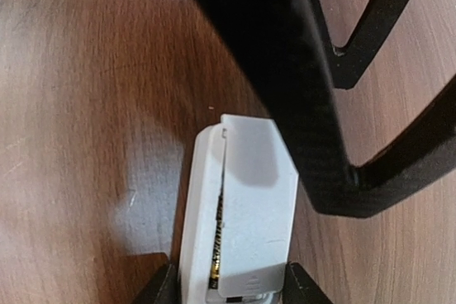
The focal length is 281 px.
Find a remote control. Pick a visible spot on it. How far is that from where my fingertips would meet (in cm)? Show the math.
Where the fingertips would meet: pixel (230, 277), depth: about 9.2 cm
Remote control: pixel (198, 205), depth: about 8.5 cm
Ahead = object depth - fingertip depth = 8.5 - 9.2 = -0.7 cm
Right of the fingertips: about -1.0 cm
Down from the fingertips: about -3.0 cm
Distance = sqrt(ahead^2 + right^2 + down^2) = sqrt((-0.7)^2 + (-1.0)^2 + (-3.0)^2) = 3.2 cm
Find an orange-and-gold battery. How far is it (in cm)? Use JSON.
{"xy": [217, 241], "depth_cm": 8.3}
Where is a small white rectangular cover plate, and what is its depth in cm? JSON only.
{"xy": [258, 205], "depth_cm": 8.8}
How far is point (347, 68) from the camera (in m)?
0.096
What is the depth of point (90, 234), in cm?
8.8
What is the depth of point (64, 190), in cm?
8.7
